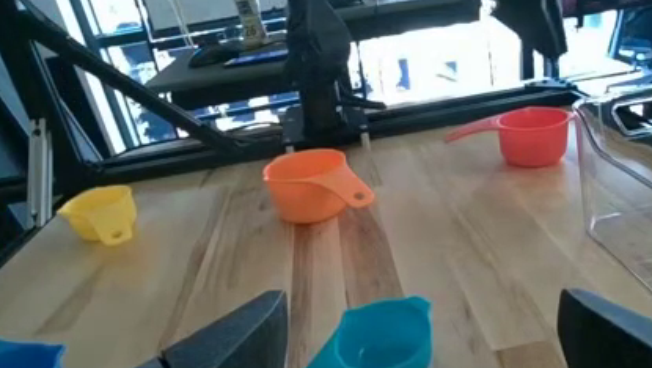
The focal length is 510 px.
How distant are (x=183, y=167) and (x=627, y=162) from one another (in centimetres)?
57.9

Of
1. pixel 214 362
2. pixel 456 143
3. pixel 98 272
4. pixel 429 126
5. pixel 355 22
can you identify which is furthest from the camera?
pixel 355 22

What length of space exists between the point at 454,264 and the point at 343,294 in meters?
0.095

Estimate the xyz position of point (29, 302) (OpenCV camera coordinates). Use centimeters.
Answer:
(-26.9, 10.9, 48.5)

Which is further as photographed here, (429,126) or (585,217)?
(429,126)

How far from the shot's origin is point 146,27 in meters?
3.612

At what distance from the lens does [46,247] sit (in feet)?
1.961

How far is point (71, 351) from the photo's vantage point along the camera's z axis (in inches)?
15.74

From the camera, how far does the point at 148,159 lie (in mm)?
791

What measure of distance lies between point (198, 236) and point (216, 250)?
4.8 cm

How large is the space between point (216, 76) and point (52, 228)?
1.688 feet

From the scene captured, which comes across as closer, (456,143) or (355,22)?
(456,143)

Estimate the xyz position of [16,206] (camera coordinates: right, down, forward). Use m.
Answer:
(-0.444, 0.035, 0.783)

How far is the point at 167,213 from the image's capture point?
24.70 inches

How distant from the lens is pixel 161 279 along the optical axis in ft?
1.579

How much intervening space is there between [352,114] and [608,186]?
38.2cm

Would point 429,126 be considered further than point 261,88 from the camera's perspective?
No

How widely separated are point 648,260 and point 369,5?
94.0cm

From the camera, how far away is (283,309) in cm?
10.1

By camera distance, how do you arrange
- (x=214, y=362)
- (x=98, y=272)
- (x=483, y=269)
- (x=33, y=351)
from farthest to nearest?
(x=98, y=272) → (x=483, y=269) → (x=33, y=351) → (x=214, y=362)

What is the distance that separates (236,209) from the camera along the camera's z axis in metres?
0.599

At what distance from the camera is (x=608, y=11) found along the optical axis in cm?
237.3

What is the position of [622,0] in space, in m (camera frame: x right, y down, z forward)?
(1.400, -0.866, 2.327)
